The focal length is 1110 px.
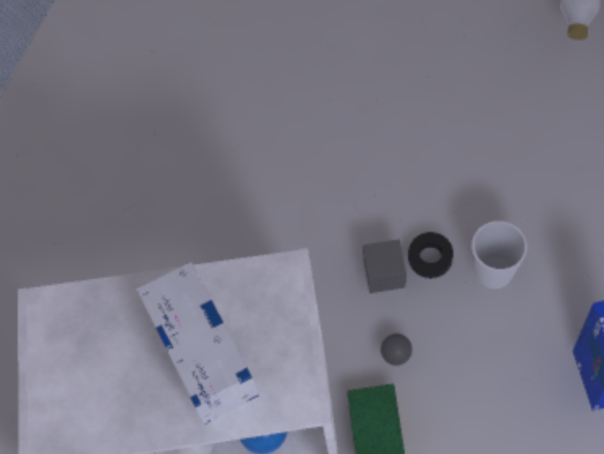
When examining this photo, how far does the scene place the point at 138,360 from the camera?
1.201 m

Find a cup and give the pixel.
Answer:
[497, 253]

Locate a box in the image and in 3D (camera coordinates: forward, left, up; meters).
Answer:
(198, 342), at (1.134, 0.101, -0.115)

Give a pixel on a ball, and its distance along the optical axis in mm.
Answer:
(395, 349), 1470 mm

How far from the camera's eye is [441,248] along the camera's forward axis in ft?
5.099

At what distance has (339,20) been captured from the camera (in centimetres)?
175.7

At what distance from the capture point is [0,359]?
1.552 meters

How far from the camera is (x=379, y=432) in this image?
1.431m

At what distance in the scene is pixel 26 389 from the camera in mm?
1196

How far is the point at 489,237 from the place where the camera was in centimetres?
151.6
